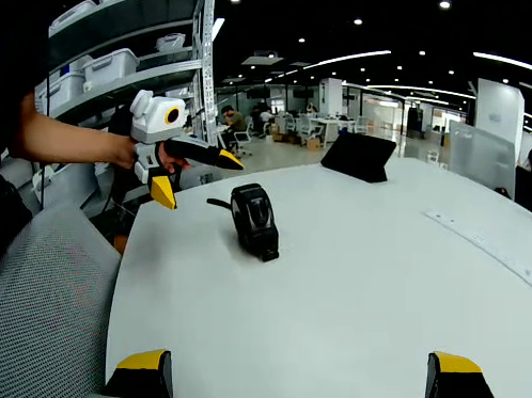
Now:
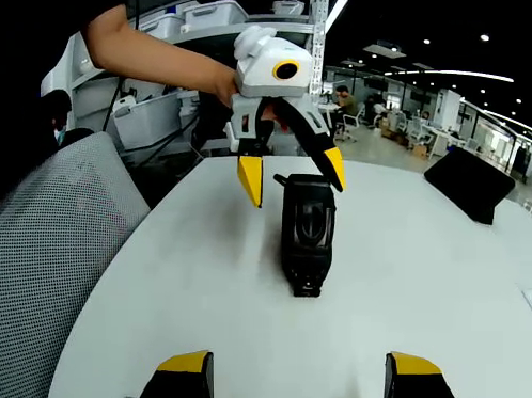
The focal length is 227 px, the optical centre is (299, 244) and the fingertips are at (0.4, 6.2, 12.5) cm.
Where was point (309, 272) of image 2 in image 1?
[267, 244]
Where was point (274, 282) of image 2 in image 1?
[246, 259]
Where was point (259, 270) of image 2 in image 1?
[232, 258]
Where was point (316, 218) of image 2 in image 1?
[262, 206]
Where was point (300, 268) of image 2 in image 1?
[261, 243]
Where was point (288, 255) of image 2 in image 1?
[251, 237]
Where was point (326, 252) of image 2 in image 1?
[272, 228]
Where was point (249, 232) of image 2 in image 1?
[211, 241]
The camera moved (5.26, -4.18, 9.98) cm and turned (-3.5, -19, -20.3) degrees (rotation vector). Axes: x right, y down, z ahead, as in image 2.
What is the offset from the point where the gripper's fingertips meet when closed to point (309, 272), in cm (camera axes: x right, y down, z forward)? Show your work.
Same point in image 1: (267, 244)
Lens distortion: small
Without the rotation = (267, 244) rotated by (3.5, 19, 20.3) degrees = (346, 232)
Shift in y = 232 - 272 = -40 px
Pixels from centre = 232 - 244 = -12 px
Depth = (focal length · move down - pixels from centre · move ahead) / shift = (227 · (-4.18) - (-12) · 9.98) / (-40) = (-948.86 - (-119.76)) / (-40) = -829.1 / (-40) = 20.7 cm
Right of the camera = (x - centre x) · depth / focal length = (309 - 299) · 20.7 / 227 = 0.9 cm
Down from the camera = (y - centre y) · depth / focal length = (272 - 244) · 20.7 / 227 = 2.6 cm
Offset = (right, down, depth) - fingertips = (0.9, 2.6, 20.7) - (0.4, 6.2, 12.5) = (0.5, -3.6, 8.2) cm
Between the fingers? no
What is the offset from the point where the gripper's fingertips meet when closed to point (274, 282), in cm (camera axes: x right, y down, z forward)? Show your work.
Same point in image 1: (246, 259)
Lens distortion: small
Without the rotation = (246, 259) rotated by (3.5, 19, 20.3) degrees = (321, 239)
Shift in x = 321 - 274 = 47 px
Pixels from centre = 321 - 299 = 22 px
Depth = (focal length · move right - pixels from centre · move ahead) / shift = (227 · 5.26 - 22 · 9.98) / 47 = (1194.02 - 219.56) / 47 = 974.46 / 47 = 20.7 cm
Right of the camera = (x - centre x) · depth / focal length = (274 - 299) · 20.7 / 227 = -2.3 cm
Down from the camera = (y - centre y) · depth / focal length = (282 - 244) · 20.7 / 227 = 3.5 cm
Offset = (right, down, depth) - fingertips = (-2.3, 3.5, 20.7) - (0.4, 6.2, 12.5) = (-2.7, -2.7, 8.2) cm
Between the fingers? no
